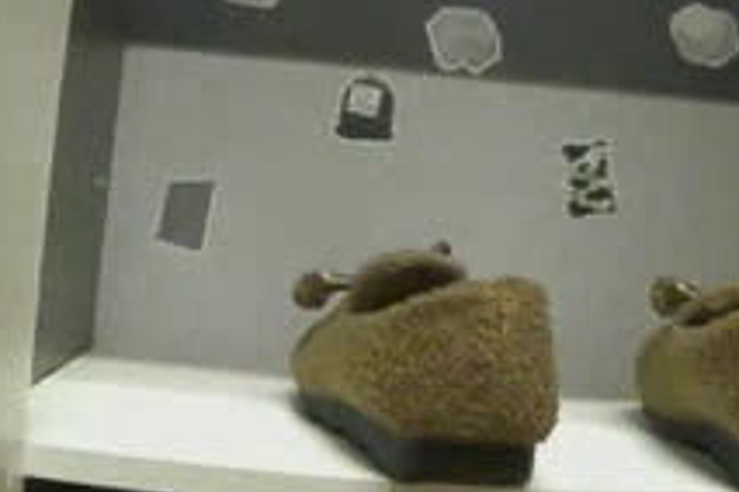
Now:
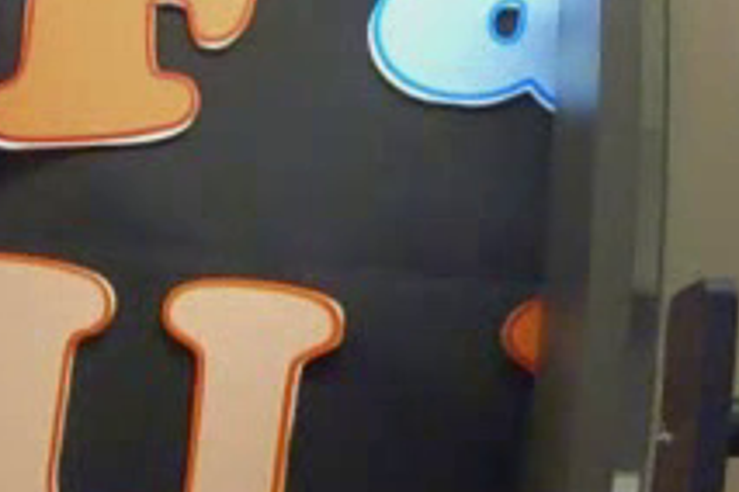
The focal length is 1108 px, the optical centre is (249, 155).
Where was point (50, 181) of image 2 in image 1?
out of view
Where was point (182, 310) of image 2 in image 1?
out of view
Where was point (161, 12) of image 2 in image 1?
out of view
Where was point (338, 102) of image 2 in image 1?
out of view
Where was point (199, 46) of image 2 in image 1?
out of view
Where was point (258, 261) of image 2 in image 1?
out of view
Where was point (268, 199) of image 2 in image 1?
out of view
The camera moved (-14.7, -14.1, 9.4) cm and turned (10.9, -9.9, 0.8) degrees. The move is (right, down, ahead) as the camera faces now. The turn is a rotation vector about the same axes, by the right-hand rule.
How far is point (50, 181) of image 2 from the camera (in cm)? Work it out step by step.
In image 1: out of view, so can't triangulate
Estimated depth ≈ 86.9 cm
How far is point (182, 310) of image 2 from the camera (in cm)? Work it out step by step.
In image 1: out of view, so can't triangulate
Estimated depth ≈ 83.1 cm
